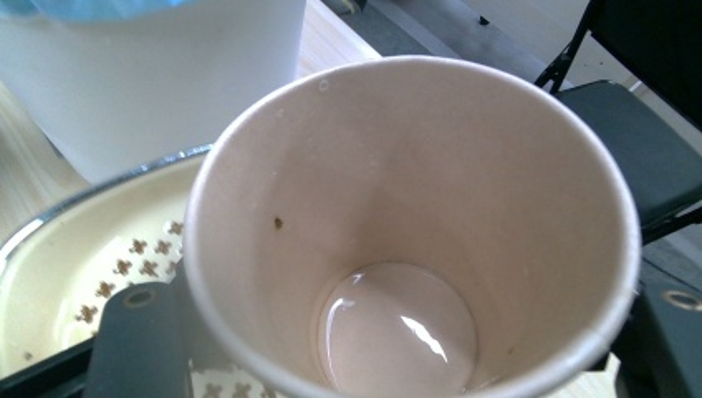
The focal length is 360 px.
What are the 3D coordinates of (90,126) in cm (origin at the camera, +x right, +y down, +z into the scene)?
(-15.8, -4.3, 21.7)

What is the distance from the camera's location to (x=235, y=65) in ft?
0.717

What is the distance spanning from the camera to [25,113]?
0.312 meters

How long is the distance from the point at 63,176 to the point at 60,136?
3.16 inches

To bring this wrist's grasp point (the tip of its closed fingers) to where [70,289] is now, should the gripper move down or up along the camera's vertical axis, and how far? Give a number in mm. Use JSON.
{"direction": "down", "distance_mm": 32}

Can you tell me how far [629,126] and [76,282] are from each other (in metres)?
1.117

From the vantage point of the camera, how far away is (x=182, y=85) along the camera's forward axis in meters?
0.210

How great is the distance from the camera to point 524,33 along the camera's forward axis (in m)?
1.408

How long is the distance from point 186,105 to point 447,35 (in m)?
1.794

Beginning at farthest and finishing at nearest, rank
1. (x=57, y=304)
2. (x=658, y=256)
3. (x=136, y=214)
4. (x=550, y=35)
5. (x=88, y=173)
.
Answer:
(x=550, y=35) → (x=658, y=256) → (x=88, y=173) → (x=136, y=214) → (x=57, y=304)

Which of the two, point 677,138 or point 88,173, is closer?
point 88,173

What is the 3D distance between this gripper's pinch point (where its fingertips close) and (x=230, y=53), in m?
0.155

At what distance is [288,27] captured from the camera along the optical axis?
0.230 meters

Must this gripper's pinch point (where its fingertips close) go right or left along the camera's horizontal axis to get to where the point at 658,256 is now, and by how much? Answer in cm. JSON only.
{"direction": "right", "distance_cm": 102.2}

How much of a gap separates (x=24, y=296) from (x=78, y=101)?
11.5 cm

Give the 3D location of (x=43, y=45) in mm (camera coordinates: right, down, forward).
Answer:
(-142, -71, 165)

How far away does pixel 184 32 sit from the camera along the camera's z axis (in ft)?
0.601

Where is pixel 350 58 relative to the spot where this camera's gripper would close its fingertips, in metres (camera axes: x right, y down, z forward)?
(-0.009, -0.179, 0.331)

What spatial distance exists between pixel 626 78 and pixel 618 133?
1.551 ft

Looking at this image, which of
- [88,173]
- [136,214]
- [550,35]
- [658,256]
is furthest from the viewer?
[550,35]

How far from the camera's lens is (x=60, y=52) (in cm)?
17.0

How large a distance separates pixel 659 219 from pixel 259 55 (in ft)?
3.013

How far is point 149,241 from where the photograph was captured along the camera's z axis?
17.2 centimetres

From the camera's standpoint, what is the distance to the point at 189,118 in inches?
9.19

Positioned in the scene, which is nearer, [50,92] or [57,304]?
[57,304]

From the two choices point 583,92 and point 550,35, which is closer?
point 583,92

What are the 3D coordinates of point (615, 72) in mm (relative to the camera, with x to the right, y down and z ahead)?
(887, -423, 1197)
